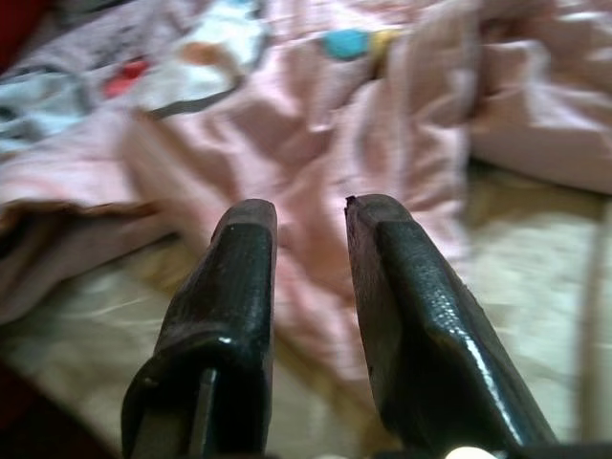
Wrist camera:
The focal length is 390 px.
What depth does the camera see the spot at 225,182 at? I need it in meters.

Roughly 0.258 m

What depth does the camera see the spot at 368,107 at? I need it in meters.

Roughly 0.275 m

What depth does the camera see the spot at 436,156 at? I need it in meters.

Roughly 0.269 m

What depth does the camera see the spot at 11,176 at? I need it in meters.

Roughly 0.237 m

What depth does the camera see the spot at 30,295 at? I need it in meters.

Roughly 0.261 m

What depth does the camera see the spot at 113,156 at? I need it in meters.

Roughly 0.283 m

